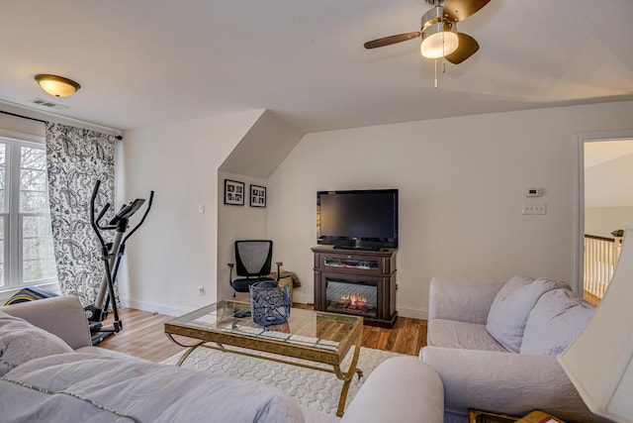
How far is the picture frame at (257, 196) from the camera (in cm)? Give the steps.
Endpoints: (258, 184), (258, 207)
Real span ~ 31.7 cm
Span in the image = 207 - 184 = 23 px
Focal length ~ 300 px
Distance = focal length * real span / span in the image = 300 * 31.7 / 23 = 413.5 cm
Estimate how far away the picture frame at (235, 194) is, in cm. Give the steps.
Endpoints: (234, 180), (234, 205)
Real span ~ 31.8 cm
Span in the image = 205 - 180 = 25 px
Distance = focal length * real span / span in the image = 300 * 31.8 / 25 = 381.6 cm
